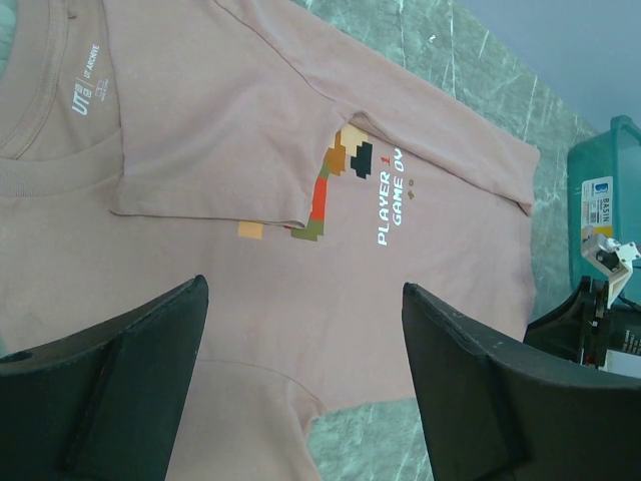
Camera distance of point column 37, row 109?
245 mm
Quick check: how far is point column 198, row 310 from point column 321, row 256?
228 mm
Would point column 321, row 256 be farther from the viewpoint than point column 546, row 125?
No
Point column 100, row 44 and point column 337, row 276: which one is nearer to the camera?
Point column 100, row 44
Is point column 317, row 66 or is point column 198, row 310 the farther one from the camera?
Point column 317, row 66
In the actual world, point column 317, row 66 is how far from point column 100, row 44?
188 mm
